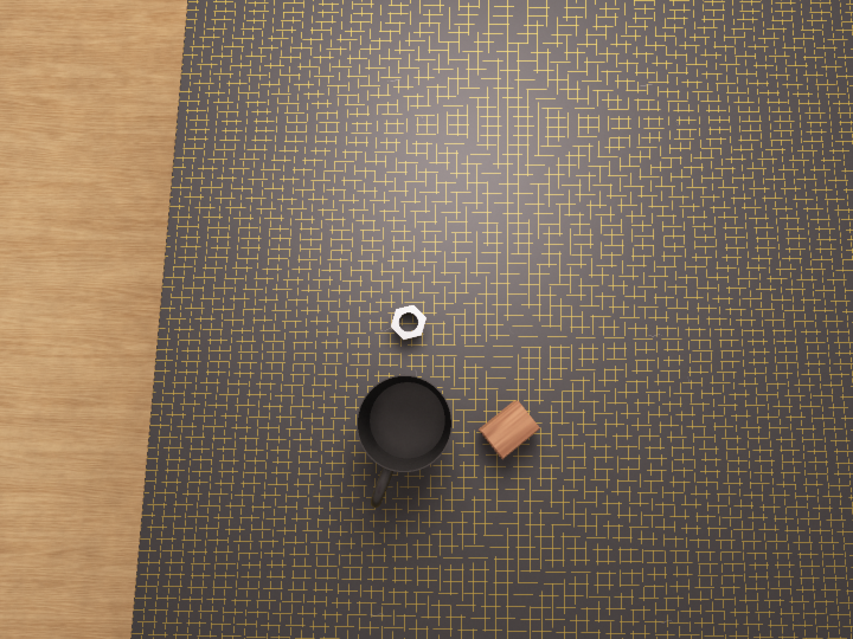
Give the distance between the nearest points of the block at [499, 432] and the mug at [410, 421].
~3 cm
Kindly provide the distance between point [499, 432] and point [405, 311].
~15 cm
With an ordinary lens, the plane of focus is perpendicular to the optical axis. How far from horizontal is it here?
~8°
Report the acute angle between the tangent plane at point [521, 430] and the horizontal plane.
~0°
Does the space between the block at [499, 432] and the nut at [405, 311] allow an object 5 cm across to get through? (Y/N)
Y
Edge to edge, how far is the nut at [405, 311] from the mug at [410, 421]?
~4 cm
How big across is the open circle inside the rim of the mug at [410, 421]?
~8 cm
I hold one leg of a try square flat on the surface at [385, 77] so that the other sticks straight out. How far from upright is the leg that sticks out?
~0°
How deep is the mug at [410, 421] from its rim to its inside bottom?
~7 cm
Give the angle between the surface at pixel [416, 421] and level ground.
~0°
